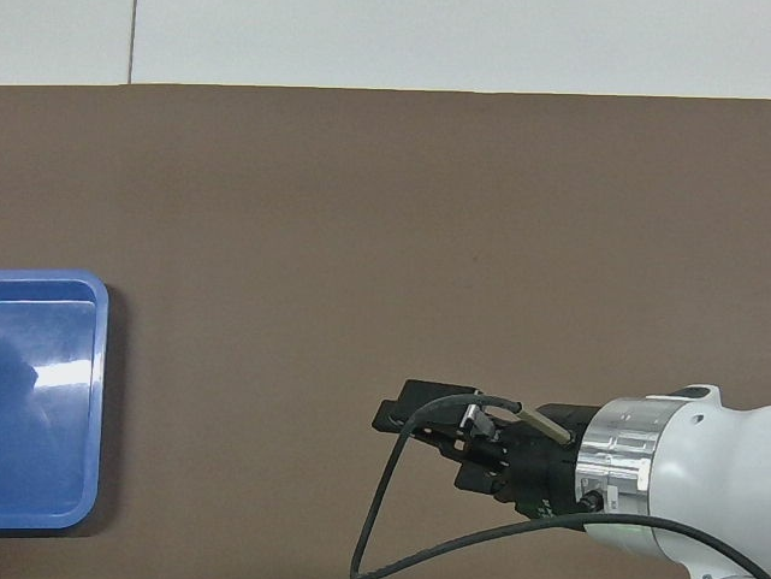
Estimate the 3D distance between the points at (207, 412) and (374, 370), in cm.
18.4
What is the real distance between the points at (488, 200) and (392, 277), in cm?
14.1
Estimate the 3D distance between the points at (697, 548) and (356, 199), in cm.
63.9
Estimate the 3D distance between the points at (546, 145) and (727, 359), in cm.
31.3
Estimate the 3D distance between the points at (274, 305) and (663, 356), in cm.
42.6
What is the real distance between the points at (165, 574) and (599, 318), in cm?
53.2
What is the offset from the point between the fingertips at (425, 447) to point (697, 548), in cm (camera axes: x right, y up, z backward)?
14.8, -4.3, 18.5
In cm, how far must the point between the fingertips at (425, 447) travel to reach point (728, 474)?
26.1
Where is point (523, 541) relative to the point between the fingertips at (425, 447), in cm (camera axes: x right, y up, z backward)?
8.8, -10.9, -26.0
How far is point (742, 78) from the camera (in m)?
0.941
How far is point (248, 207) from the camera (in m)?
0.917
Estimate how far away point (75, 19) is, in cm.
94.1
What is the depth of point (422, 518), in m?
0.862
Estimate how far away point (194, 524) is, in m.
0.859
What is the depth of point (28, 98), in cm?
92.9
